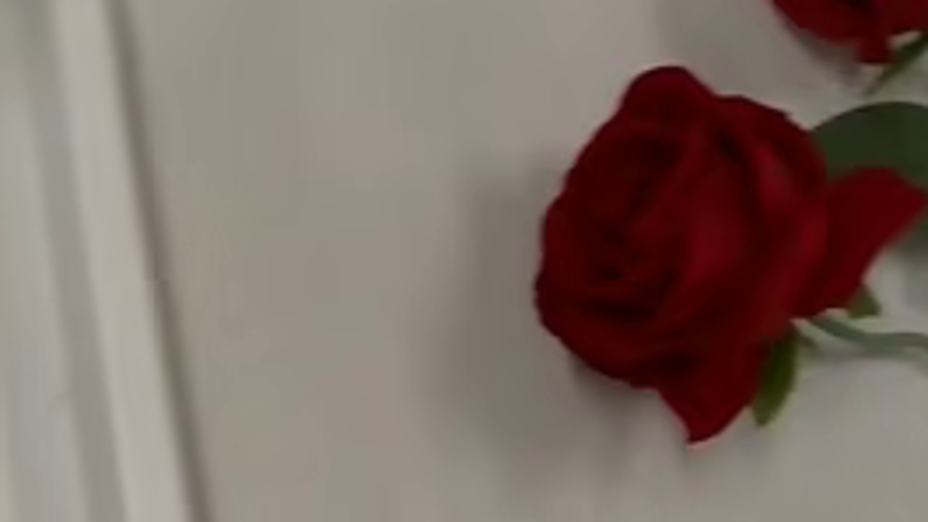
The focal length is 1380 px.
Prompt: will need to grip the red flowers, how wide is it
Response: 69 millimeters

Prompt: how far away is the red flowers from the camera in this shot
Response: 320 millimeters

